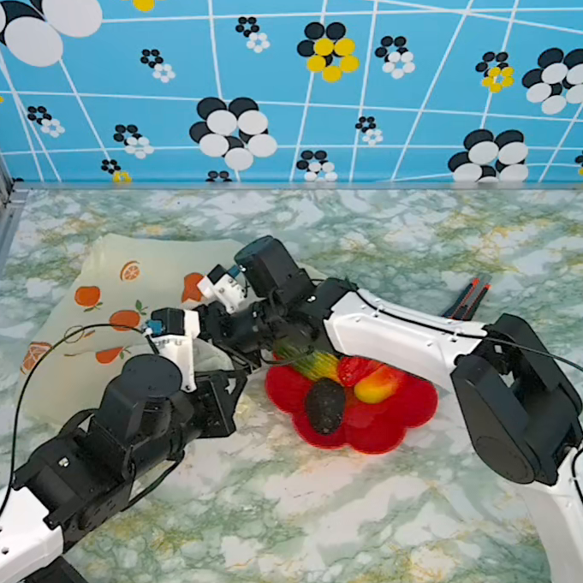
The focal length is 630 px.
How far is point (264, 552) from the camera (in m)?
0.818
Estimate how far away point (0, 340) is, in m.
1.018
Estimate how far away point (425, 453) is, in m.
0.899
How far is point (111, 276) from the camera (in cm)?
101.5
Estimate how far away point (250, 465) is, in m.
0.894
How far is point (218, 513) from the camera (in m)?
0.849
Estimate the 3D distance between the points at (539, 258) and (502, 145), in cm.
23.4
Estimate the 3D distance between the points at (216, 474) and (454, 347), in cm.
44.8
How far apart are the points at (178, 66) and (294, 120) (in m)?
0.233
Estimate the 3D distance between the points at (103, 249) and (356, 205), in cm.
48.3
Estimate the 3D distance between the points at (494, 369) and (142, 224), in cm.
77.2
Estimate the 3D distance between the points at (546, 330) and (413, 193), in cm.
35.4
